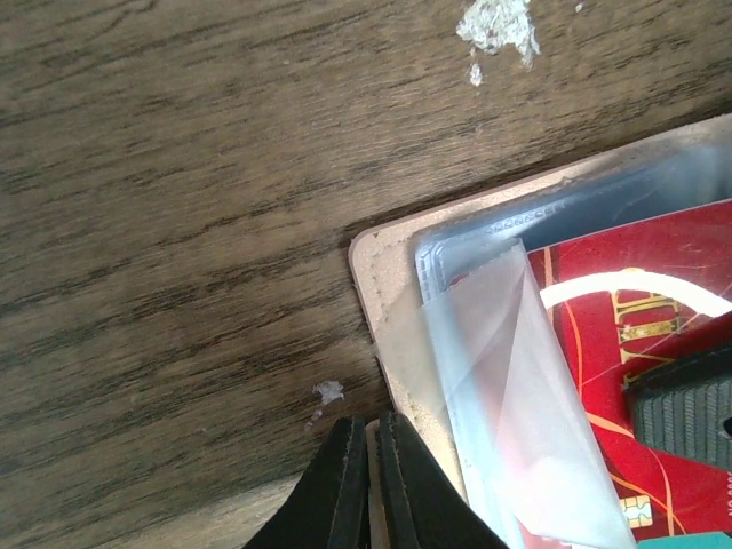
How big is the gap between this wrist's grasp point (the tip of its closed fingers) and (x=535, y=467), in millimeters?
40

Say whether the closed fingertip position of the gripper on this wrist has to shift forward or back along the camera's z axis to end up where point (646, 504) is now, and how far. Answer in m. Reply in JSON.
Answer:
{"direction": "forward", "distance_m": 0.018}

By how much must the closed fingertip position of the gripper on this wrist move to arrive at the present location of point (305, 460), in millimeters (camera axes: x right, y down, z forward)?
(-14, 4, 0)

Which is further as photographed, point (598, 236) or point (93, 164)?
point (598, 236)

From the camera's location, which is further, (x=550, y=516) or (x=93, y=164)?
(x=550, y=516)

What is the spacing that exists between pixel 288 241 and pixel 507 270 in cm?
4.3

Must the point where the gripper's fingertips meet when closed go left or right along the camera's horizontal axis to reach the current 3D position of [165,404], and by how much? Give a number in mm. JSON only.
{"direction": "left", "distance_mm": 39}

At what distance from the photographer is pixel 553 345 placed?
0.312ft

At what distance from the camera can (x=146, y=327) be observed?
79 millimetres

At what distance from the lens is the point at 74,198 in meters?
0.071

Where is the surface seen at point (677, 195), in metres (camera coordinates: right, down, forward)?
(0.066, -0.018, 0.095)

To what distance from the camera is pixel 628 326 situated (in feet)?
0.316

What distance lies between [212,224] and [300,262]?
0.055ft

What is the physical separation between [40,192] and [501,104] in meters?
0.080

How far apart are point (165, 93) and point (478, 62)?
0.054 meters

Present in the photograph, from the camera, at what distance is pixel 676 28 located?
0.089 metres

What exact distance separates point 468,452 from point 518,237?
4.9 cm

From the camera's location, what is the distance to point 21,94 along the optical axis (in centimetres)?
6.5

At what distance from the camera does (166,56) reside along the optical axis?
68 mm

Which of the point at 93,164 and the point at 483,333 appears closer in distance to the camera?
the point at 93,164

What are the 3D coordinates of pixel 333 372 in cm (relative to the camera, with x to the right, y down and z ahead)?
(-0.8, 1.9, 9.1)

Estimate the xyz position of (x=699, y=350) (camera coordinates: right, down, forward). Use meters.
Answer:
(0.071, 0.015, 0.095)

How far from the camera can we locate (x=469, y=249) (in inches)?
3.45

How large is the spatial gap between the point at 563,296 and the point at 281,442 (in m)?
0.066

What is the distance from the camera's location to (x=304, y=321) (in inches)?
3.40
